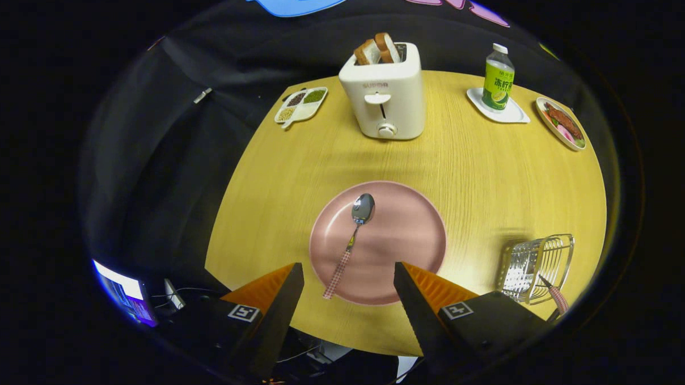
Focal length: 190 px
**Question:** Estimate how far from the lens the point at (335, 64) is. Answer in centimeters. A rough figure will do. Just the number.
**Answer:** 49

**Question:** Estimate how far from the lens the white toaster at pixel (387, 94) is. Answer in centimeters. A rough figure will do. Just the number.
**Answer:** 22

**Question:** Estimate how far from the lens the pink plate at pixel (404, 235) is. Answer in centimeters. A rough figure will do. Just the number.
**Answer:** 25

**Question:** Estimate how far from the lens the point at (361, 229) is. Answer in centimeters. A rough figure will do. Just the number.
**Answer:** 28

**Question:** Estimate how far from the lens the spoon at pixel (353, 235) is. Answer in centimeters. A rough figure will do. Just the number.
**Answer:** 28

